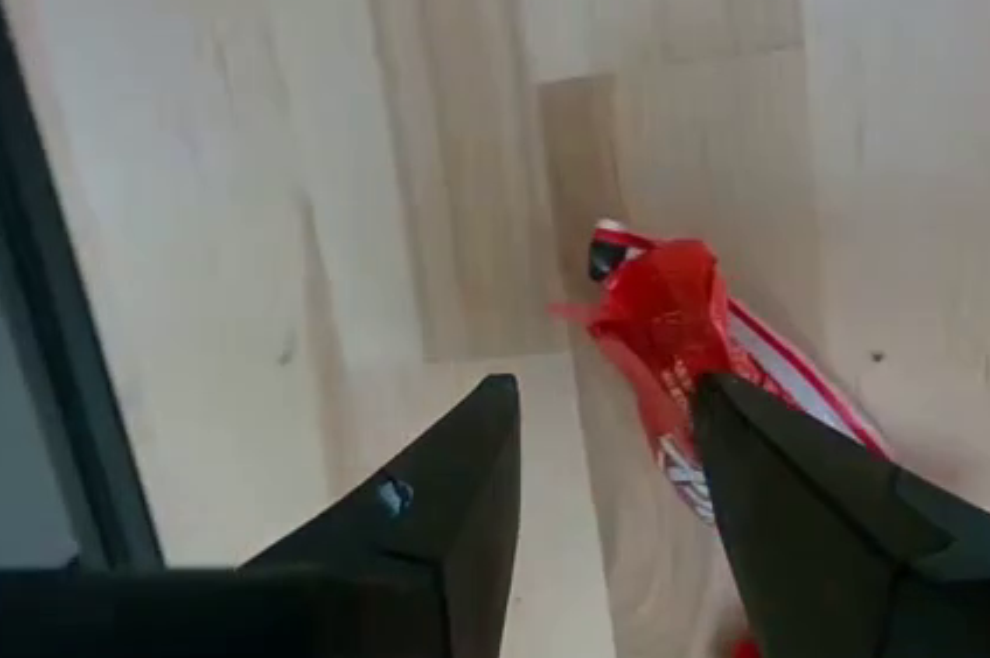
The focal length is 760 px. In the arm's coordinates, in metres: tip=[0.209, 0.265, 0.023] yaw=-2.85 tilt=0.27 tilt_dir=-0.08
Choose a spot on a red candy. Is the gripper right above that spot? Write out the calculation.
Red candy: pixel (692, 358)
Going straight down, the gripper lands at: (649, 371)
Error right in the picture ~ 0.007 m
Error up in the picture ~ 0.003 m
Picture right, in the arm's axes = (cos(yaw), sin(yaw)) = (cos(-2.85), sin(-2.85)) = (-0.958, -0.287)
Picture up, in the arm's axes = (-sin(yaw), cos(yaw)) = (0.287, -0.958)
Move = error right * picture right + error up * picture up = 0.007 * (-0.958, -0.287) + 0.003 * (0.287, -0.958) = (-0.006, -0.005) m
Goal = tip + move = (0.209, 0.265) + (-0.006, -0.005) = (0.203, 0.260) m
Distance to move = sqrt((-0.006)**2 + (-0.005)**2) = 0.008 m
Lined up (within 0.02 m)? 0.008 < 0.02, so yes
